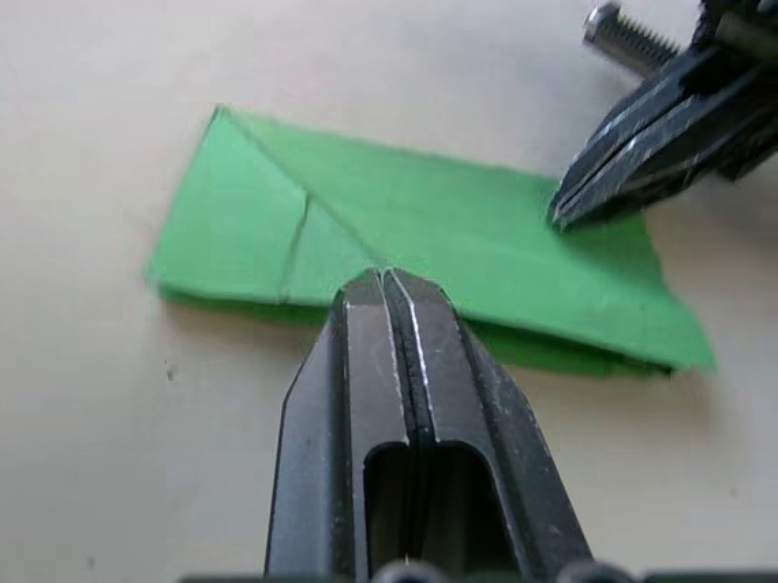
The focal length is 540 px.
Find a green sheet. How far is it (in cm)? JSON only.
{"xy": [284, 210], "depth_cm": 14.2}
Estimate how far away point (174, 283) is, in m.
0.136
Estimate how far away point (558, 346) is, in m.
0.135
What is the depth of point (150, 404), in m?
0.122
